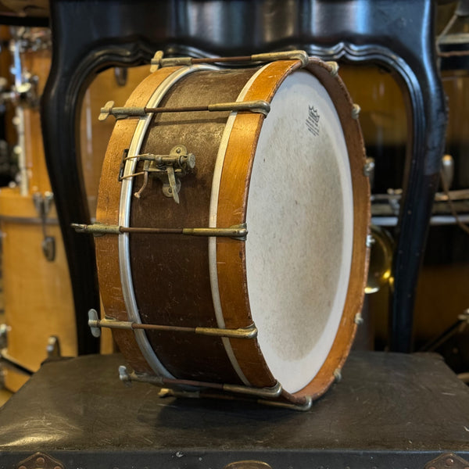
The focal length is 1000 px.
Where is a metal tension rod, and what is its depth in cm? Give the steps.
Position in the image: (190, 232)
Edges: (73, 227), (246, 232)
Size in pixels = √((246 - 73)² + (232 - 227)²) = 173 px
Actual size ≈ 17.9 cm
Depth = focal length · actual size / size in pixels = 1000 · 17.9 / 173 = 103.5 cm
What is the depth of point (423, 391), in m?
1.178
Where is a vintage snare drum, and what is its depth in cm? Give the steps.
Position in the image: (234, 228)
Edges: (230, 391), (240, 69)
Size in pixels = √((240 - 230)² + (391 - 69)²) = 322 px
Actual size ≈ 34.1 cm
Depth = focal length · actual size / size in pixels = 1000 · 34.1 / 322 = 105.9 cm
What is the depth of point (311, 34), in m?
1.256
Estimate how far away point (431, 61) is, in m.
1.294
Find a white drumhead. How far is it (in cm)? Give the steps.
Position in the image: (300, 230)
Edges: (293, 392), (302, 70)
Size in pixels = √((302 - 293)² + (392 - 70)²) = 322 px
Actual size ≈ 36.9 cm
Depth = focal length · actual size / size in pixels = 1000 · 36.9 / 322 = 114.6 cm
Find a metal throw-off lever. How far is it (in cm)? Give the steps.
Position in the image: (165, 170)
Edges: (119, 178), (195, 163)
Size in pixels = √((195 - 119)² + (178 - 163)²) = 77 px
Actual size ≈ 7.7 cm
Depth = focal length · actual size / size in pixels = 1000 · 7.7 / 77 = 100.0 cm
